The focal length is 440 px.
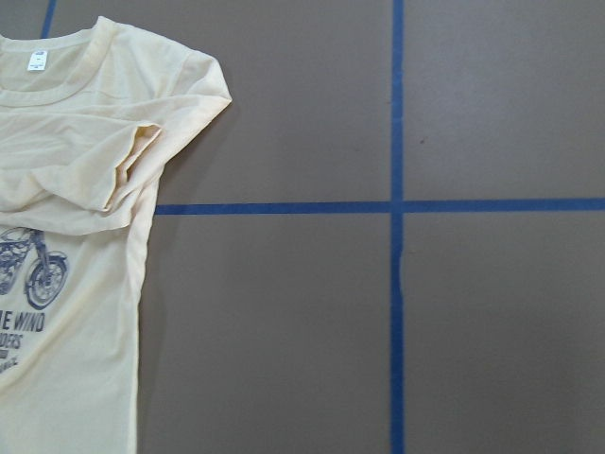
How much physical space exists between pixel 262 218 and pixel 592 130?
0.271m

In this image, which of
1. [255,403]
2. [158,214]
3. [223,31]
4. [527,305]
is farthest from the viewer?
[223,31]

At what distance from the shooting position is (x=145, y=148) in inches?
15.64

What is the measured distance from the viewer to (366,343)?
33.2cm

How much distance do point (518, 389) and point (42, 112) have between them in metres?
0.520

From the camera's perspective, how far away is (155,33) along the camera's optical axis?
465 mm

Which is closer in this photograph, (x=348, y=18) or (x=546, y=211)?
(x=546, y=211)

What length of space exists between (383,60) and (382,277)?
0.198 meters

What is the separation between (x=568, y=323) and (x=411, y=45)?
0.858 feet

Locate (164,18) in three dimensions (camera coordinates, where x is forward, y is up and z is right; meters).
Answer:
(0.468, 0.222, -0.150)

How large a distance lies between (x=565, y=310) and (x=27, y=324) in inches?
17.58

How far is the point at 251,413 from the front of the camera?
33.7cm

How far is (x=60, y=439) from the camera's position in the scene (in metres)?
0.363

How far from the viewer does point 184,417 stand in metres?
0.348

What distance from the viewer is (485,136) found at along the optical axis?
0.355 meters

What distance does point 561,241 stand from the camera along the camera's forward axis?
32.1cm

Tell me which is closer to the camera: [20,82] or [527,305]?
[527,305]

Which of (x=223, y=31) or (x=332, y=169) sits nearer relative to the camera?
(x=332, y=169)

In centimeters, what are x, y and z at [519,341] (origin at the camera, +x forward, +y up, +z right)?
(30.9, -8.2, 15.3)

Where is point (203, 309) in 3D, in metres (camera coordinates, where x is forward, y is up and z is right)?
(0.369, -0.071, -0.084)

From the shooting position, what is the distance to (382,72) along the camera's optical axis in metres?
0.391

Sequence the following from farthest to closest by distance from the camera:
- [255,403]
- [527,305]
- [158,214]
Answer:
[158,214], [255,403], [527,305]

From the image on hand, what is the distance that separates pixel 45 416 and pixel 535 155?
457 mm
